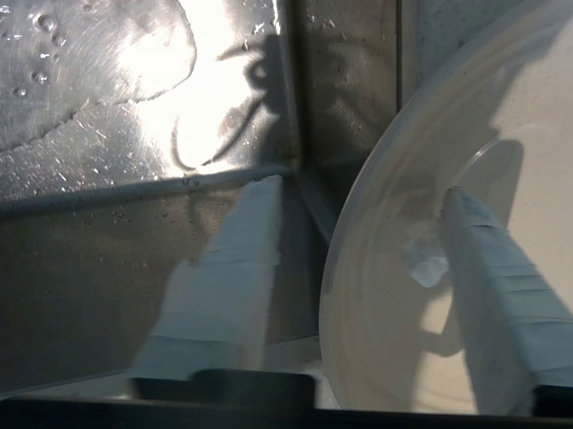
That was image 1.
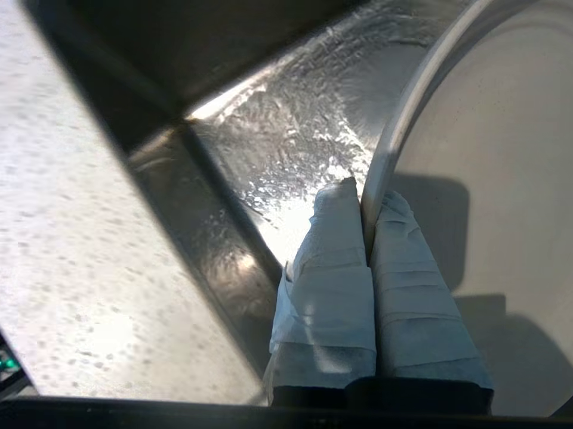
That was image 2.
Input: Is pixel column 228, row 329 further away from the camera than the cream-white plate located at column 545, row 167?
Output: Yes
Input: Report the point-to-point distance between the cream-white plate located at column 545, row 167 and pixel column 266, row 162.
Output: Roughly 310 millimetres
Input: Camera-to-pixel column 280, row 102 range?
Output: Roughly 432 millimetres
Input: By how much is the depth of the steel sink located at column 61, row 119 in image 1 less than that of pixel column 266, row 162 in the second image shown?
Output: 115 millimetres
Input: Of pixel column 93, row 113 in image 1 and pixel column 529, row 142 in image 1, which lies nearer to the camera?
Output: Pixel column 529, row 142 in image 1
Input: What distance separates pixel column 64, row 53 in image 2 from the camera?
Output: Roughly 239 millimetres
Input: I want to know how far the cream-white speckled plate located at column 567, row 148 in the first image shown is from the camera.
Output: Roughly 150 millimetres
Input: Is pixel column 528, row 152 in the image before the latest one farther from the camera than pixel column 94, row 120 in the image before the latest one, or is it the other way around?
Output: Pixel column 94, row 120 in the image before the latest one
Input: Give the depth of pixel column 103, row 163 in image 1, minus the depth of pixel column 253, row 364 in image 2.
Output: 124 millimetres
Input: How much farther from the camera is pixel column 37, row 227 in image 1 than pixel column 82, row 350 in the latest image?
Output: 97 millimetres
